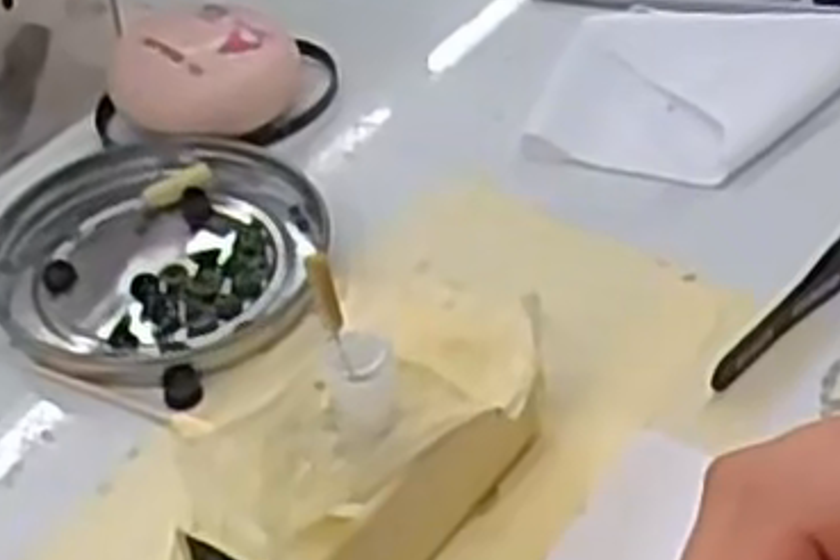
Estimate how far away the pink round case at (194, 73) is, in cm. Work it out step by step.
Edges: (109, 75), (301, 75)
True size ~ 5.1 cm
Size in pixels = 301 - 109 = 192 px
Focal length ~ 1570 px
Distance from the camera = focal length * true size / size in pixels = 1570 * 5.1 / 192 = 41.7 cm
